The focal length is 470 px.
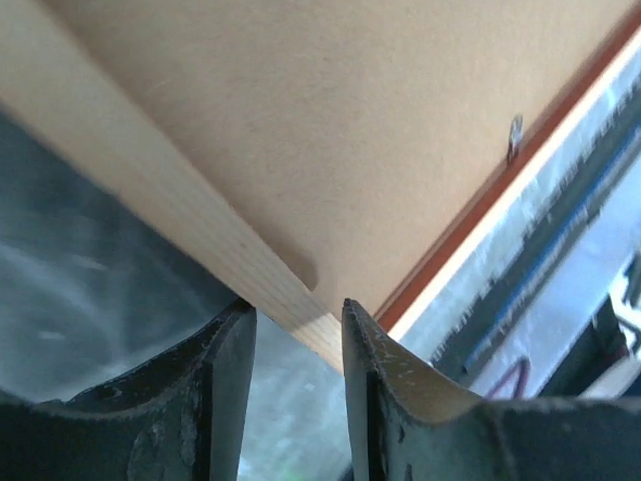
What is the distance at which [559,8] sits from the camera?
192mm

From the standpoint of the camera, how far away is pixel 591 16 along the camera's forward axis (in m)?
0.213

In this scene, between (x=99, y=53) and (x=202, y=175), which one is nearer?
(x=99, y=53)

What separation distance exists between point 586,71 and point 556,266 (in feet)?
0.645

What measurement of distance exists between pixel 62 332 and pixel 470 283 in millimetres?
234

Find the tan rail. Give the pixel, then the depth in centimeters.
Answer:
(182, 236), 11.0 centimeters

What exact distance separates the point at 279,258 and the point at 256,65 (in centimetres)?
5.2

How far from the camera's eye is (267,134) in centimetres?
12.4

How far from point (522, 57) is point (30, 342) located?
0.649ft

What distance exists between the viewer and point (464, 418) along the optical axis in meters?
0.039

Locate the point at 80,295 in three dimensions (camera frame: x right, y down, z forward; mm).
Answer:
(-56, 13, 108)

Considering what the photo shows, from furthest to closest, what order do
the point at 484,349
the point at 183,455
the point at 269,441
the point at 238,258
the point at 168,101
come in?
the point at 484,349 → the point at 269,441 → the point at 238,258 → the point at 168,101 → the point at 183,455

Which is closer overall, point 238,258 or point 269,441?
point 238,258

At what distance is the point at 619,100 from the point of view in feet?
1.014

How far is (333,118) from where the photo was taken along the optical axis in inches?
5.46

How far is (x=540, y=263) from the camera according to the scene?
1.173 ft

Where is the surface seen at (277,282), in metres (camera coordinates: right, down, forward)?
(-0.013, 0.013, 0.139)

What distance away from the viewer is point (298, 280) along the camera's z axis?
0.480 ft
